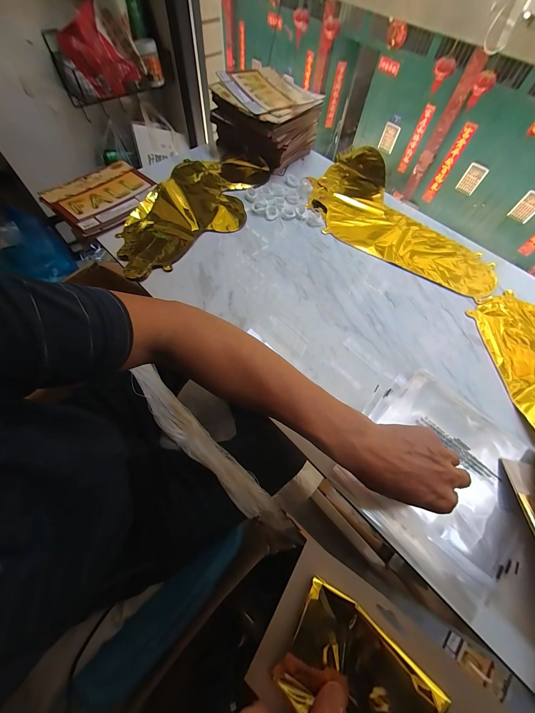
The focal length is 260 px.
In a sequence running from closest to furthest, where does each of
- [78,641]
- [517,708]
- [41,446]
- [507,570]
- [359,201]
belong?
[41,446] → [507,570] → [78,641] → [359,201] → [517,708]

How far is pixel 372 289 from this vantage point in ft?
1.56

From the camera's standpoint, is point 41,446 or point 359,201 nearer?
point 41,446

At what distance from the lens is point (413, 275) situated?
19.93 inches

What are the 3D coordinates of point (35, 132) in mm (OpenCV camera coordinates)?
(-764, -740, 844)

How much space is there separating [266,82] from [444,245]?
1.874 ft

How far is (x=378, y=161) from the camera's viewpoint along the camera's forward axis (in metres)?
0.61

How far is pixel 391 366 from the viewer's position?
0.41 m

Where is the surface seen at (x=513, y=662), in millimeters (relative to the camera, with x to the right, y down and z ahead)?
(251, 313, 262)

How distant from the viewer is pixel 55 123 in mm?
813

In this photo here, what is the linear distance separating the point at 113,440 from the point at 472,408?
1.797 ft

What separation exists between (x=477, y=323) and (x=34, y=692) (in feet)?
2.88

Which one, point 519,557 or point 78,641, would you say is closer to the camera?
point 519,557

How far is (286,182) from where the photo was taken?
0.61 metres

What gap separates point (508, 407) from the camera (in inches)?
15.34

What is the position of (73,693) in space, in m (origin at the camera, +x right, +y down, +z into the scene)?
(-0.318, 0.552, 0.418)

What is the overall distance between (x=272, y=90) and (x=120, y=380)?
2.447 ft

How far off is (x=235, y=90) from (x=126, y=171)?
301mm

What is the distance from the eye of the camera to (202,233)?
516mm

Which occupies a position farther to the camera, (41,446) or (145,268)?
(145,268)

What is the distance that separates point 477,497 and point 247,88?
90.0 centimetres

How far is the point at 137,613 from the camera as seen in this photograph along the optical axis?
1.561ft

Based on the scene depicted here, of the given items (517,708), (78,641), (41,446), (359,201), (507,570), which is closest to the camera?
(41,446)
